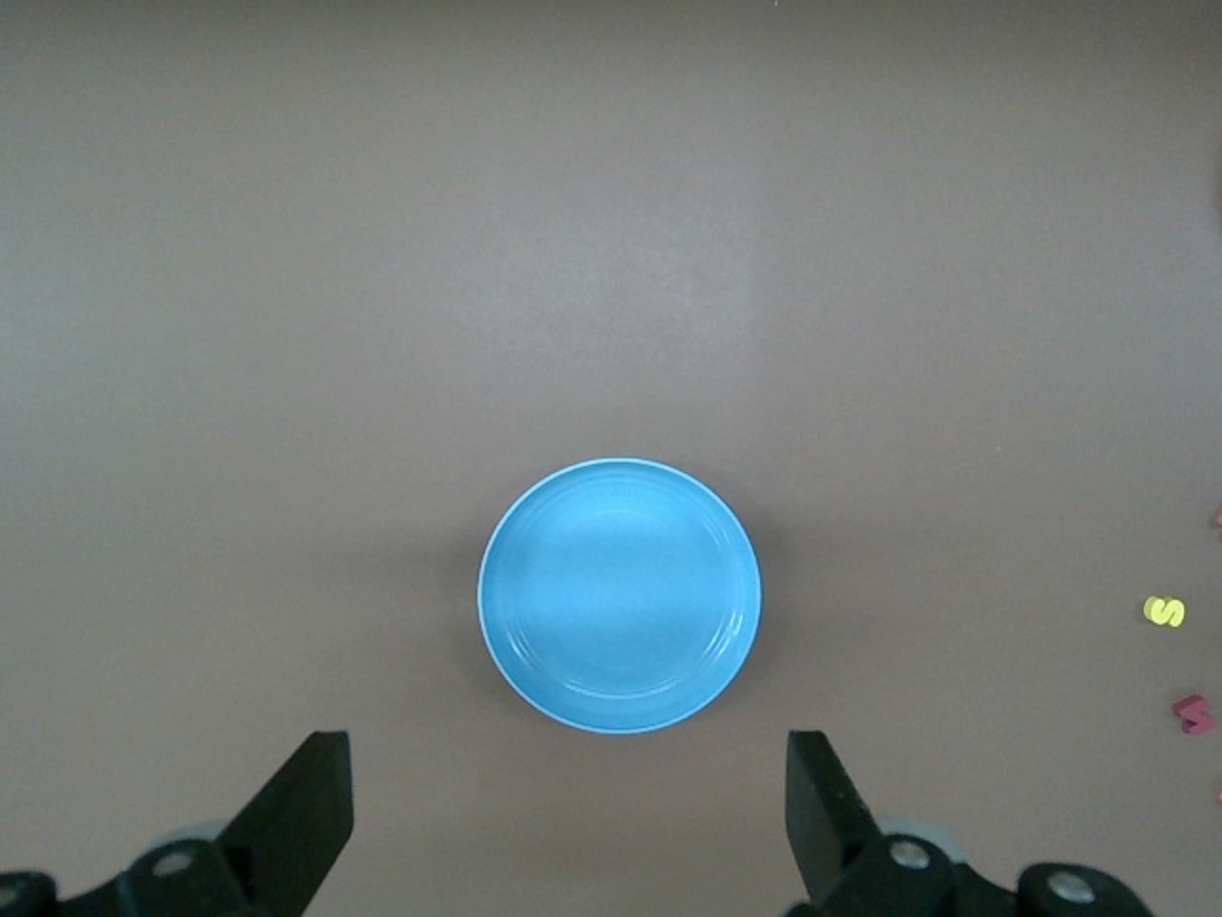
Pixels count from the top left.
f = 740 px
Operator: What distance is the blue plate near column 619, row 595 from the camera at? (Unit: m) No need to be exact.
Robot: 0.53
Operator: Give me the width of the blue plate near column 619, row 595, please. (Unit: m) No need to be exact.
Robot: 0.20
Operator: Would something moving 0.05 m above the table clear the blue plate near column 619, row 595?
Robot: Yep
